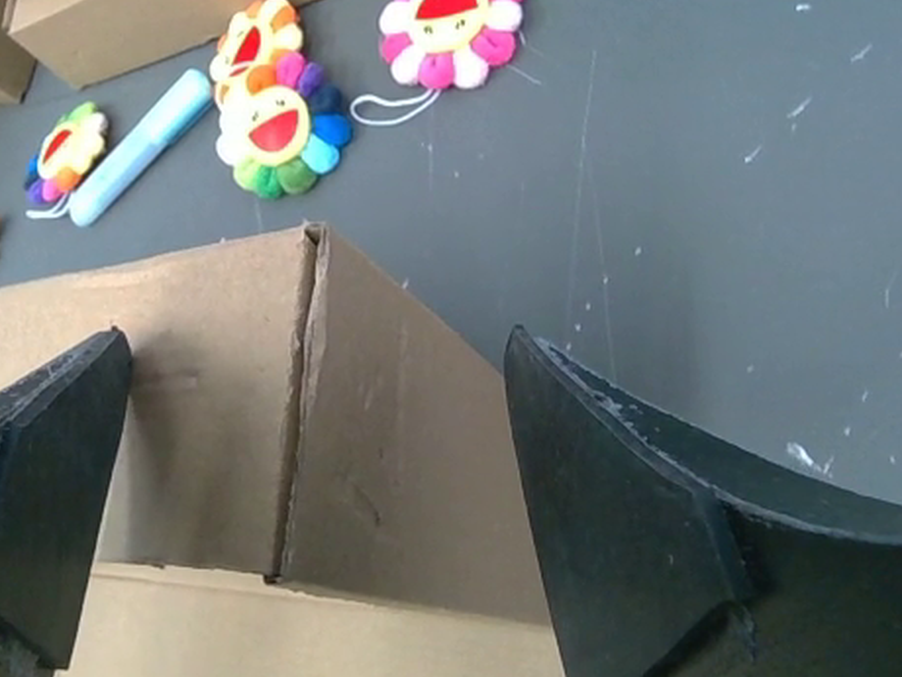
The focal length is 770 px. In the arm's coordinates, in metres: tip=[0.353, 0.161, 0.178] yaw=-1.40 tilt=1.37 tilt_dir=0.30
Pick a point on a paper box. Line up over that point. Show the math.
Paper box: pixel (320, 442)
Where the gripper would land: (319, 348)
Gap right in the image ≈ 0.005 m
Gap up in the image ≈ -0.020 m
Image right, in the arm's axes = (cos(yaw), sin(yaw)) = (cos(-1.40), sin(-1.40)) = (0.170, -0.985)
Image up, in the arm's axes = (-sin(yaw), cos(yaw)) = (0.985, 0.170)
Move = gap right × image right + gap up × image up = 0.005 × (0.170, -0.985) + (-0.020) × (0.985, 0.170) = (-0.019, -0.008) m
New position = tip + move = (0.353, 0.161) + (-0.019, -0.008) = (0.334, 0.153) m
Length of the move = √((-0.019)² + (-0.008)²) = 0.021 m
Lined up to begin with (within 0.02 m)? 0.021 ≥ 0.02, so no
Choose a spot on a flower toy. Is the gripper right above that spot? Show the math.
Flower toy: pixel (285, 138)
Where the gripper would land: (319, 348)
Gap right in the image ≈ -0.111 m
Gap up in the image ≈ 0.166 m
Image right, in the arm's axes = (cos(yaw), sin(yaw)) = (cos(-1.40), sin(-1.40)) = (0.170, -0.985)
Image up, in the arm's axes = (-sin(yaw), cos(yaw)) = (0.985, 0.170)
Move = gap right × image right + gap up × image up = -0.111 × (0.170, -0.985) + 0.166 × (0.985, 0.170) = (0.145, 0.138) m
New position = tip + move = (0.353, 0.161) + (0.145, 0.138) = (0.498, 0.299) m
Length of the move = √(0.145² + 0.138²) = 0.200 m
Lined up (within 0.02 m)? 0.200 ≥ 0.02, so no
